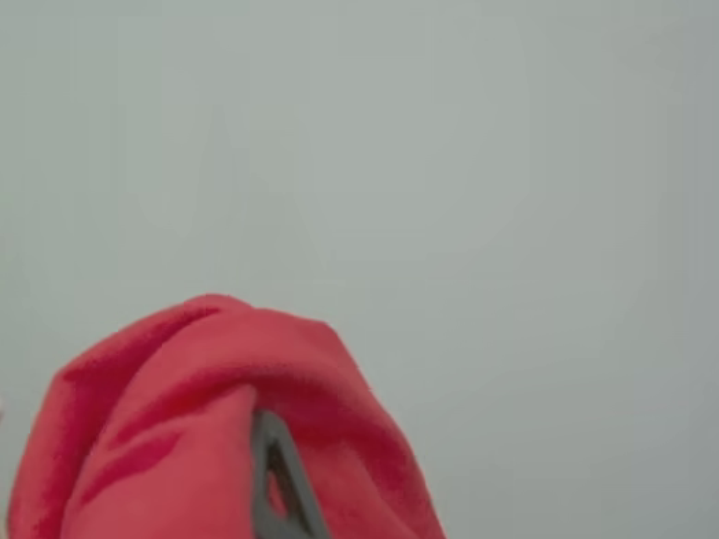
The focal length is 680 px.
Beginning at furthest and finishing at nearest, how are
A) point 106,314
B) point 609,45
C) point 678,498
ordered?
1. point 106,314
2. point 678,498
3. point 609,45

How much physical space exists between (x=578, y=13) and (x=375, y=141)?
173mm

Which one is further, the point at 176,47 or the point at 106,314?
the point at 106,314

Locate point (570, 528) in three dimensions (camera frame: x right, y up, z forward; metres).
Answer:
(0.204, -0.252, 0.661)

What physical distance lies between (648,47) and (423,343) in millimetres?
287

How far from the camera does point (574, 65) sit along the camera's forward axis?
55.3 centimetres

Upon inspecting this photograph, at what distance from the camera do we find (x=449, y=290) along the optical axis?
2.067 ft

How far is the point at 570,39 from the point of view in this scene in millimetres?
550

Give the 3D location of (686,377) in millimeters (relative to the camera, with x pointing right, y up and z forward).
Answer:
(265, -91, 590)

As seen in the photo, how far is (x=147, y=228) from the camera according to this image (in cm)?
71.2

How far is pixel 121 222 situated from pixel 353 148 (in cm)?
27.4

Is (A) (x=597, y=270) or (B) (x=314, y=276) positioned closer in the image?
(A) (x=597, y=270)

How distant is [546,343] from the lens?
617 mm

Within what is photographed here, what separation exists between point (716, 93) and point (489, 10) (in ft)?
0.557

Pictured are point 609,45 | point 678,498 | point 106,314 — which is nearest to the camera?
point 609,45

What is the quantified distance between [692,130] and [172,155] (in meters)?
0.442

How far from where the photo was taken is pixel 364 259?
2.125ft

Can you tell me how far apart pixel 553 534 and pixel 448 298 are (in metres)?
0.263

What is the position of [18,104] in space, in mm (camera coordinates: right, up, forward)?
(-368, 180, 716)

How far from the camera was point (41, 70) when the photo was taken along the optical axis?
69.6 centimetres

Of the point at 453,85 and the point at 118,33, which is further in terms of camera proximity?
the point at 118,33

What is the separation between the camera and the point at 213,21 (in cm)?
62.6

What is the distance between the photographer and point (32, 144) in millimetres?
726
